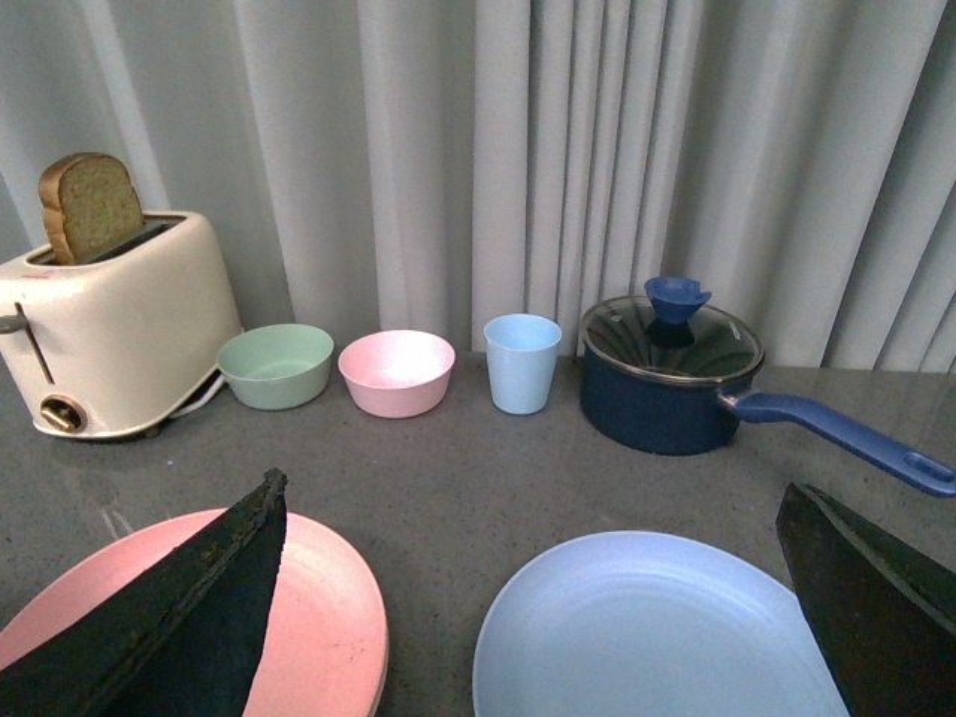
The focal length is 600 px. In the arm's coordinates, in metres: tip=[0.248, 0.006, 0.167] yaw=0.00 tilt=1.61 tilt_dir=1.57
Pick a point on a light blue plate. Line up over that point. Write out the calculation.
Light blue plate: pixel (643, 628)
Going straight down, the gripper lands: below the picture
Gap right in the picture ≈ 0.091 m
Gap up in the picture ≈ 0.183 m
Picture right, in the arm's axes = (cos(yaw), sin(yaw)) = (cos(0.00), sin(0.00)) = (1.000, 0.000)
Picture up, in the arm's axes = (-sin(yaw), cos(yaw)) = (0.000, 1.000)
Move = gap right · picture right + gap up · picture up = 0.091 · (1.000, 0.000) + 0.183 · (0.000, 1.000) = (0.091, 0.183) m
Target = tip + move = (0.248, 0.006) + (0.091, 0.183) = (0.339, 0.189) m
Length of the move = √(0.091² + 0.183²) = 0.204 m
Lined up already (within 0.02 m)? 0.204 ≥ 0.02, so no
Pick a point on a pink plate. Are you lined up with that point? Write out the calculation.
Pink plate: pixel (320, 596)
Going straight down, the gripper lands: below the picture
Gap right in the picture ≈ -0.120 m
Gap up in the picture ≈ 0.195 m
Picture right, in the arm's axes = (cos(yaw), sin(yaw)) = (cos(0.00), sin(0.00)) = (1.000, 0.000)
Picture up, in the arm's axes = (-sin(yaw), cos(yaw)) = (0.000, 1.000)
Move = gap right · picture right + gap up · picture up = -0.120 · (1.000, 0.000) + 0.195 · (0.000, 1.000) = (-0.120, 0.195) m
Target = tip + move = (0.248, 0.006) + (-0.120, 0.195) = (0.128, 0.201) m
Length of the move = √((-0.120)² + 0.195²) = 0.229 m
Lined up (within 0.02 m)? 0.229 ≥ 0.02, so no
